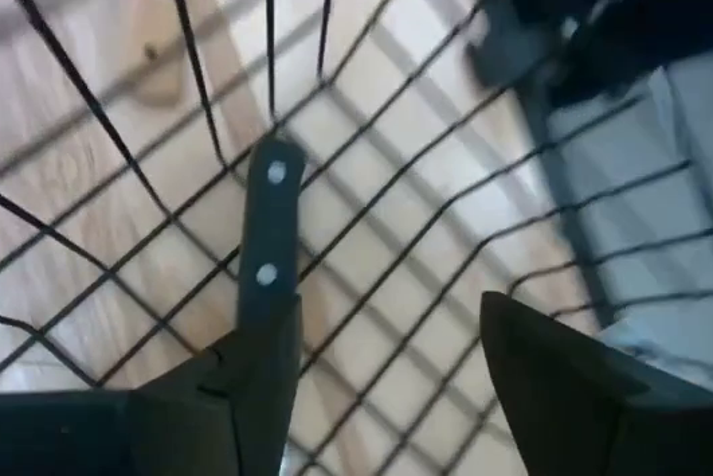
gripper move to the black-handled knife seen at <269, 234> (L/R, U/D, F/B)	2 in to the left, then 0 in up, then 2 in forward
